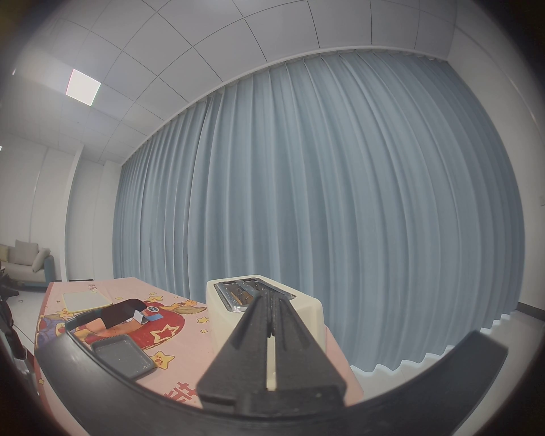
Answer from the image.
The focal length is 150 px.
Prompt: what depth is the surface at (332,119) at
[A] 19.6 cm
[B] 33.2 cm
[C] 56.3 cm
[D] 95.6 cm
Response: D

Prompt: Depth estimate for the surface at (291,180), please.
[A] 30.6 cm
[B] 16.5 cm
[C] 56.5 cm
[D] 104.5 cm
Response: D

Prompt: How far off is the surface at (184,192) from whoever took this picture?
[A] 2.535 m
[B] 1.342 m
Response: B

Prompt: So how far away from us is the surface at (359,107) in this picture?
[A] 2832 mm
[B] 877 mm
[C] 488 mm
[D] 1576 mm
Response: B

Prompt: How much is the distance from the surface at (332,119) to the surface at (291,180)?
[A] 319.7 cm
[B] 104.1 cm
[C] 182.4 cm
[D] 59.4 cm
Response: D

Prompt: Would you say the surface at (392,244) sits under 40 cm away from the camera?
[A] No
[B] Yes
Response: A

